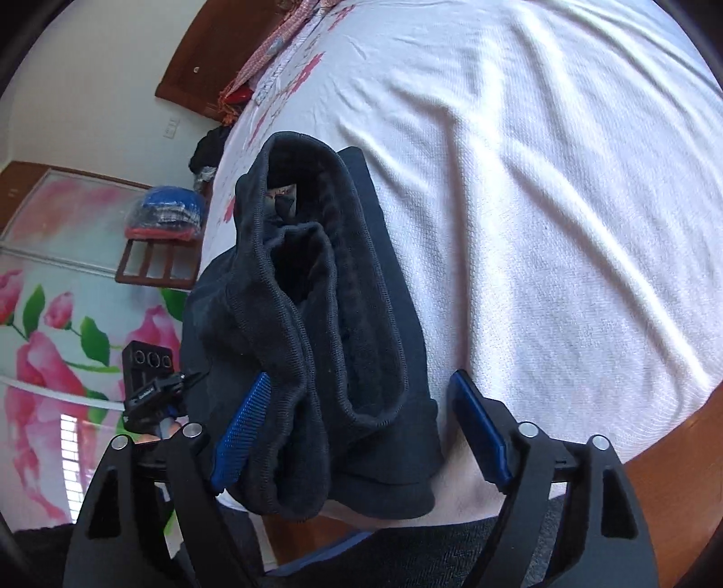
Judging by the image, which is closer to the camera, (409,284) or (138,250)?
(409,284)

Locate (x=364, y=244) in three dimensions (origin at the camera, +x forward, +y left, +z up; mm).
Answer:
(124, -1, 27)

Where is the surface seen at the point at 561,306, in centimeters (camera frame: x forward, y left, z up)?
(8.1, -7.1, -0.1)

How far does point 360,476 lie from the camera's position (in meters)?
0.105

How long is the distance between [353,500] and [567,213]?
149mm

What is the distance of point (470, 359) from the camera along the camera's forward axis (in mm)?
104

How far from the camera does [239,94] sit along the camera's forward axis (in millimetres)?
971

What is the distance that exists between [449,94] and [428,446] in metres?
0.189

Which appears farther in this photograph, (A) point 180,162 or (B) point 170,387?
(A) point 180,162

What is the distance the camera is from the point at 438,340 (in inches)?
4.66

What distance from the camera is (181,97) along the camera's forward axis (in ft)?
3.746

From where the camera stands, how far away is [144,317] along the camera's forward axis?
4.080 ft

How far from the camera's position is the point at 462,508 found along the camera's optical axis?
9.2cm

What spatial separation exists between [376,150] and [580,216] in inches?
5.47

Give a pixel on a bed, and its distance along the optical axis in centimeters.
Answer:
[542,226], 8.8 centimeters

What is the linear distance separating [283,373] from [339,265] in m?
0.053

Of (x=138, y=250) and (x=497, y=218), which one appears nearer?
(x=497, y=218)

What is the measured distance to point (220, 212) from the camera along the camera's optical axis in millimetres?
611
